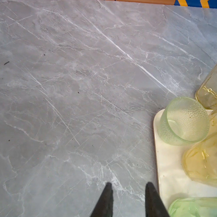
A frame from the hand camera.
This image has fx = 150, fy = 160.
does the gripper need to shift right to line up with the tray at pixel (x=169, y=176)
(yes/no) Yes.
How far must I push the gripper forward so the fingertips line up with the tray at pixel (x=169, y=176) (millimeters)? 131 mm.
